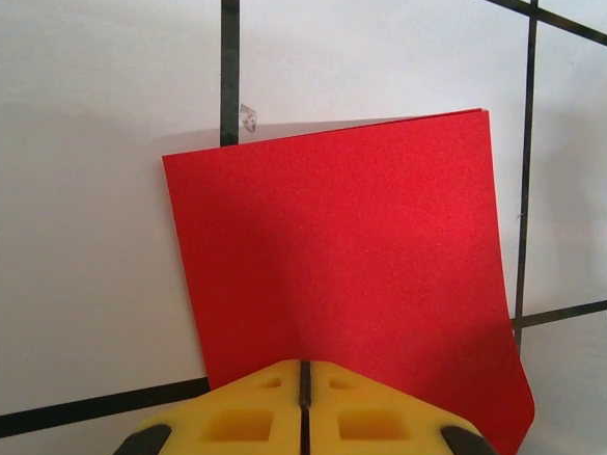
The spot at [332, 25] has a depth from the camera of 9.5 cm.
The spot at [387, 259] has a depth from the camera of 10.3 cm.
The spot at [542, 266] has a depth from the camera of 14.0 cm.
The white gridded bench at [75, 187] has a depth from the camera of 7.1 cm.
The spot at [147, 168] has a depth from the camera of 7.7 cm.
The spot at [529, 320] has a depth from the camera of 13.9 cm.
